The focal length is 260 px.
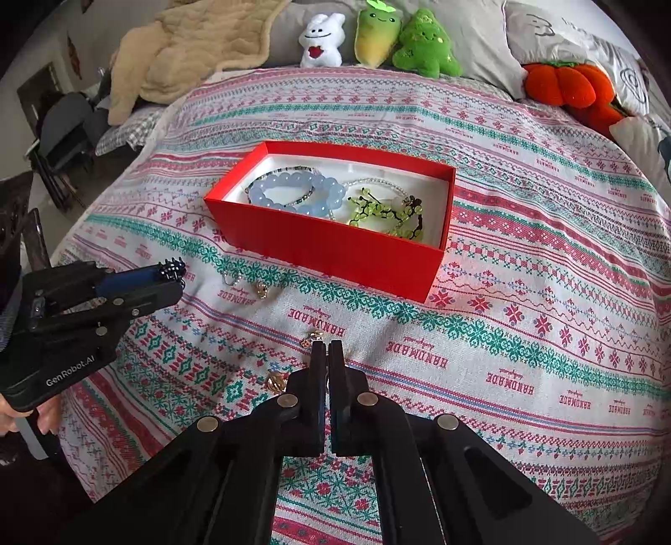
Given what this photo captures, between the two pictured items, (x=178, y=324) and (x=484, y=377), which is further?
(x=178, y=324)

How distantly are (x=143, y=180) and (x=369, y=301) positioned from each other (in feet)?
1.248

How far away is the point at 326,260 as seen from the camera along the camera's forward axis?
18.3 cm

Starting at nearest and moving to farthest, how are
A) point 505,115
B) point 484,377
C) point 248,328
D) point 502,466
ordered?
1. point 502,466
2. point 484,377
3. point 248,328
4. point 505,115

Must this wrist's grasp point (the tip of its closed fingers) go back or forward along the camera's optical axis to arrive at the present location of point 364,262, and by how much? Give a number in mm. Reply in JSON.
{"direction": "forward", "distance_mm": 35}

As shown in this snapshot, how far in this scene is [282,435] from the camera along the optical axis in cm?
6.7

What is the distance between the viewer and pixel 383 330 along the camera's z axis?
16.4cm

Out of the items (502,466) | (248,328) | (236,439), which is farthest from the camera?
(248,328)

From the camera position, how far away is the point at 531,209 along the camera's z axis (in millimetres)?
197

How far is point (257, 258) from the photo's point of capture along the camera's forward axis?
212 millimetres

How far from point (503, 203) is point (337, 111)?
0.281m

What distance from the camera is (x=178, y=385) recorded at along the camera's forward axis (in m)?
0.154

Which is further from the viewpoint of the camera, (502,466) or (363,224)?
(363,224)

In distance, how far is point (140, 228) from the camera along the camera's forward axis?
240 mm

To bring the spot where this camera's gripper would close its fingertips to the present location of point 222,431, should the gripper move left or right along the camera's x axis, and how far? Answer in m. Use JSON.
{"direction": "left", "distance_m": 0.033}

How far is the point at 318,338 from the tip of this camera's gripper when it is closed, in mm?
42

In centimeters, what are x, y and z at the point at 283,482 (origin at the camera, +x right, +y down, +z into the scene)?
(-2.5, 10.9, 10.9)

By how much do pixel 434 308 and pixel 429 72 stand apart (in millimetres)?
584

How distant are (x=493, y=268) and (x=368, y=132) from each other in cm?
21.1

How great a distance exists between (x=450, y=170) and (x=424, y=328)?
123 millimetres

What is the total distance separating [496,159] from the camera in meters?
0.254

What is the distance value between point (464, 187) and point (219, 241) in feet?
0.811

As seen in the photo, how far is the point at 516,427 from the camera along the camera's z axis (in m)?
0.116

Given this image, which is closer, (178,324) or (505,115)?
(178,324)

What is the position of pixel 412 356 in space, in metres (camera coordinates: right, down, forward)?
(0.053, 0.046, 0.152)

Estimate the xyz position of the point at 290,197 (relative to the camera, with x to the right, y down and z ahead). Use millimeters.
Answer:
(-30, -69, 198)

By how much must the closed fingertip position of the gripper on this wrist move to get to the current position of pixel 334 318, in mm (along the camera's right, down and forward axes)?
(3, -13, 44)
